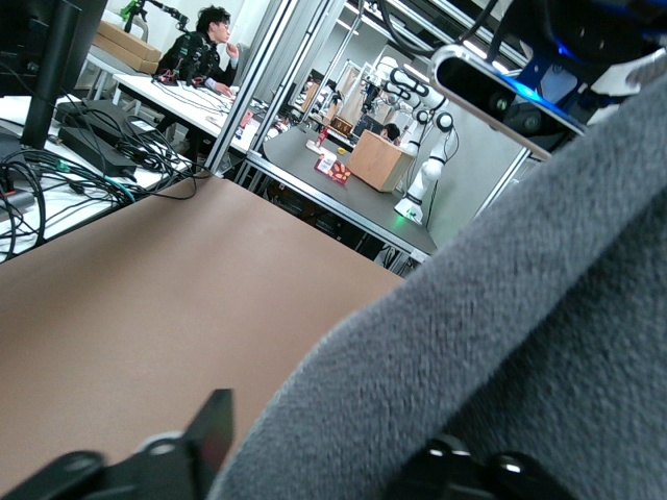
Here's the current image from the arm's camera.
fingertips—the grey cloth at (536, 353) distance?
8.8 cm
